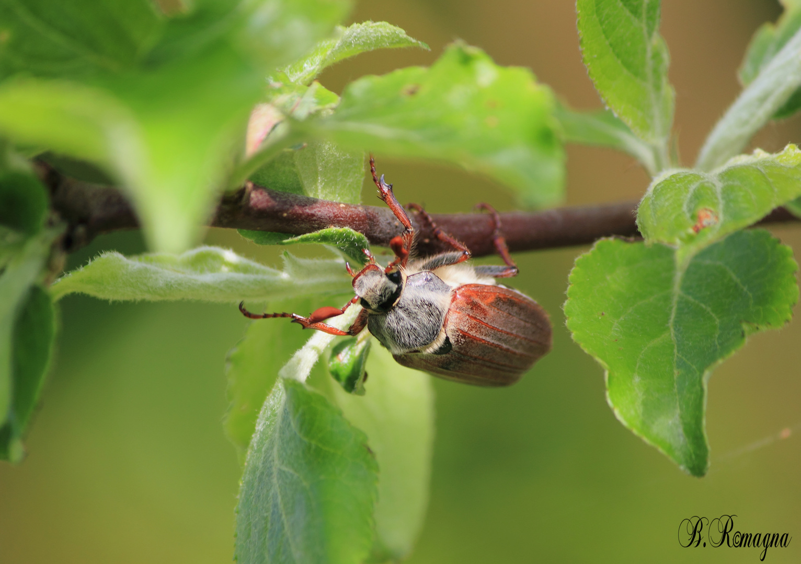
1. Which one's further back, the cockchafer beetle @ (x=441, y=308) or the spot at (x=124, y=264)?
the cockchafer beetle @ (x=441, y=308)
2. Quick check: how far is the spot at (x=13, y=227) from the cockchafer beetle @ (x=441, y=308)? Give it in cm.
4.1 cm
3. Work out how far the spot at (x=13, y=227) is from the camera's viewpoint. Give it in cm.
4.1 cm
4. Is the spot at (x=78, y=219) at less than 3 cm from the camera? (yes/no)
no
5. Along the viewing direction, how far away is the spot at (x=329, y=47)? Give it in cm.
4.7 cm
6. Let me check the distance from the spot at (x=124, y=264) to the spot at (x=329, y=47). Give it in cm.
1.9 cm
